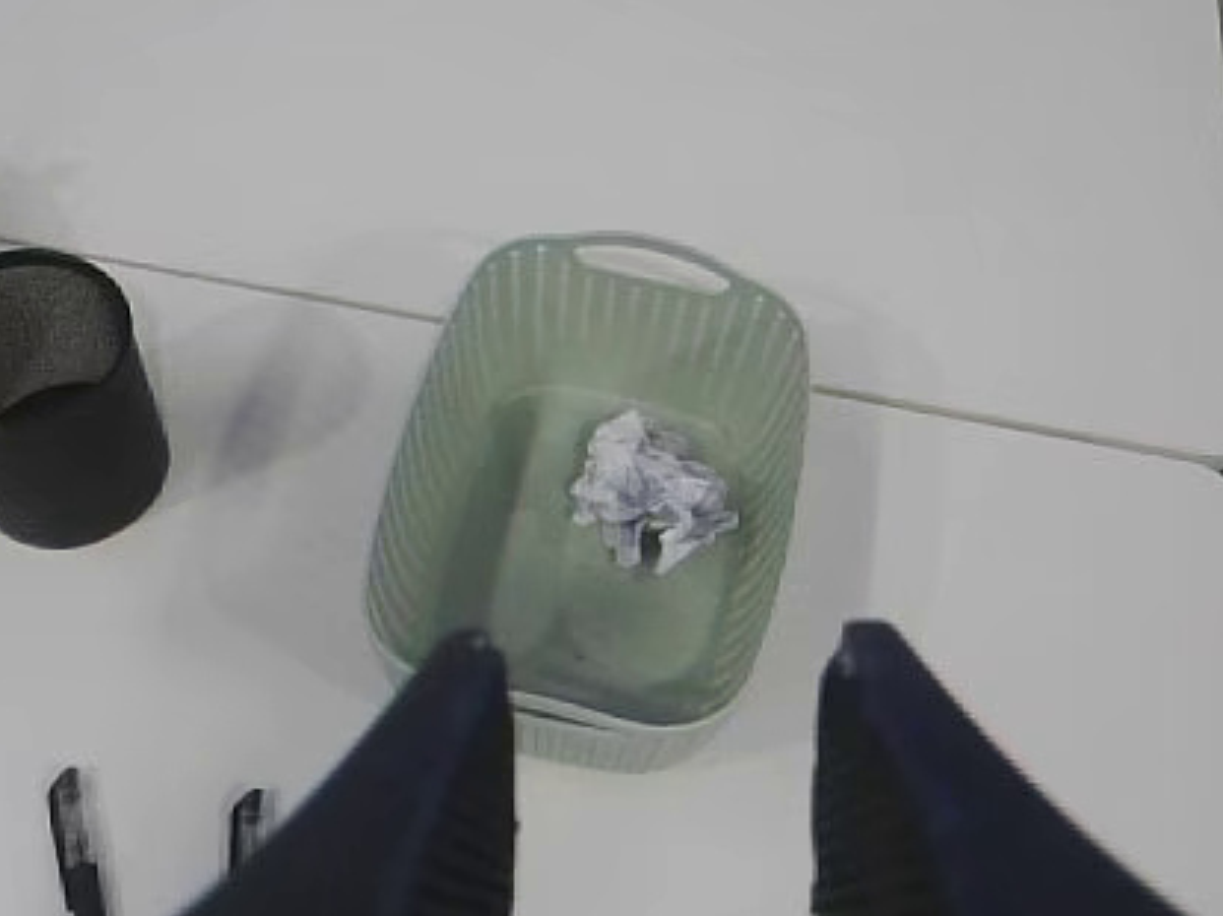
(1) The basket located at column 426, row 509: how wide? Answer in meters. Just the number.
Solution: 0.159
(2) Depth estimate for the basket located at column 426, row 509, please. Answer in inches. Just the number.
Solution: 23.3
